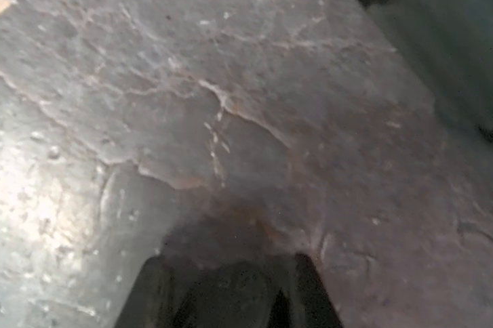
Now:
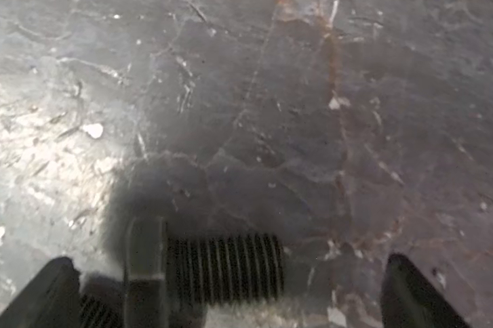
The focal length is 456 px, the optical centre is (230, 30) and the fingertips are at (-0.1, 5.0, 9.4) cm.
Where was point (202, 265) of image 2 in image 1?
out of view
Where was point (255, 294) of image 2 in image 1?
out of view
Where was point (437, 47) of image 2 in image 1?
[429, 279]
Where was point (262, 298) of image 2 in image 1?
out of view
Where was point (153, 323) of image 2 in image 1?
out of view
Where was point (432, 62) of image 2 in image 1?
[424, 294]
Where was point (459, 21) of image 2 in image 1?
[450, 253]
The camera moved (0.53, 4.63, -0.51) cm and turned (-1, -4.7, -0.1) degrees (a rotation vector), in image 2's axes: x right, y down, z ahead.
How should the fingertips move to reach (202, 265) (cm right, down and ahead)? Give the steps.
Same point in image 1: out of view, so can't triangulate
Depth ~ 10.0 cm
Right of the camera ~ -0.6 cm
Down from the camera ~ 4.8 cm
From the fingertips = (right, down, depth) - fingertips = (-0.6, 4.8, 10.0) - (-0.1, 5.0, 9.4) = (-0.5, -0.2, 0.6) cm
Between the fingers? maybe
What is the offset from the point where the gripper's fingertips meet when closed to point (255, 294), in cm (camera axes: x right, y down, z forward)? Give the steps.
Same point in image 1: out of view, so can't triangulate
Depth ~ 10.0 cm
Right of the camera ~ 0.6 cm
Down from the camera ~ 5.4 cm
From the fingertips = (right, down, depth) - fingertips = (0.6, 5.4, 10.0) - (-0.1, 5.0, 9.4) = (0.7, 0.4, 0.6) cm
Between the fingers? yes
